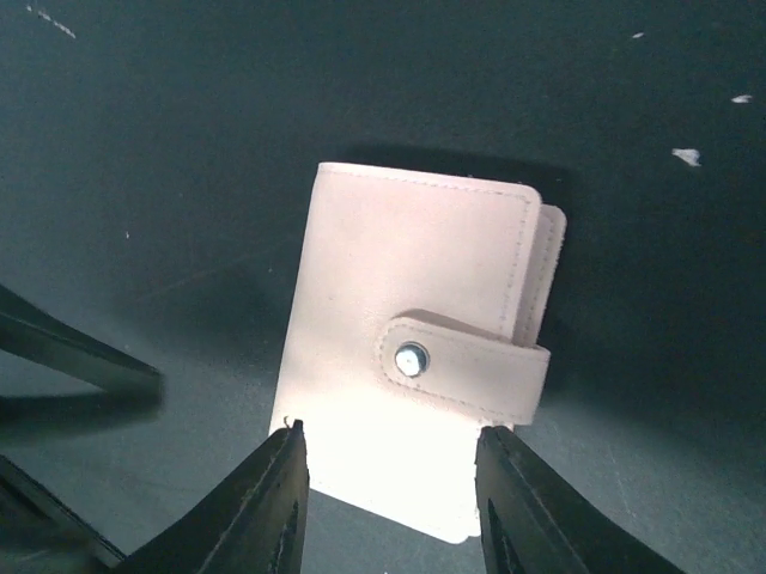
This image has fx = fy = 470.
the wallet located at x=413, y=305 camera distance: 138 millimeters
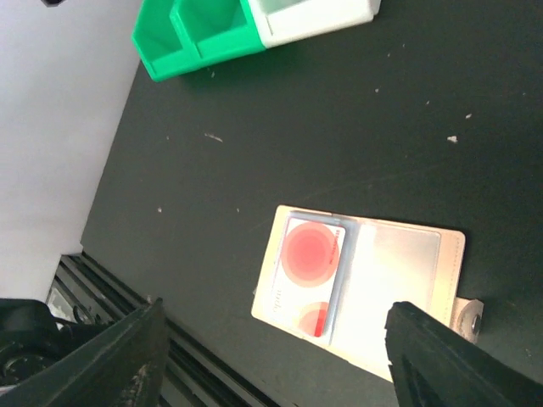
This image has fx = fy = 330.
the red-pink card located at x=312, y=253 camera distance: 269 millimeters
